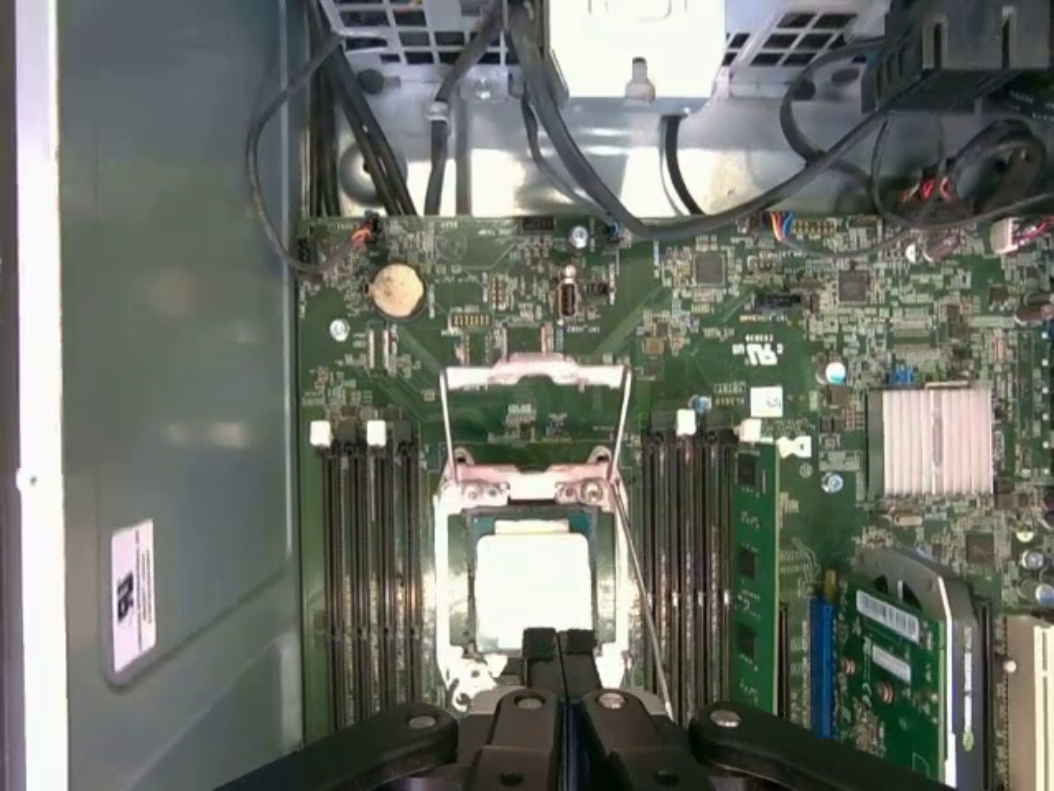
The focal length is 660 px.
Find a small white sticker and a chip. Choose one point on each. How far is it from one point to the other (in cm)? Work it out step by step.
Small white sticker: at (134, 608), depth ~ 14.7 cm
Chip: at (853, 284), depth ~ 26.3 cm
Gap across the image ~ 24.2 cm
Depth gap = 26.3 - 14.7 = 11.6 cm
Straight-line distance = sqrt(gap across the image**2 + depth gap**2) = sqrt(24.2**2 + 11.6**2) = 26.8 cm
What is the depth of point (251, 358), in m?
0.218
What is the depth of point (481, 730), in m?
0.110
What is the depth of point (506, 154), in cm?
27.4
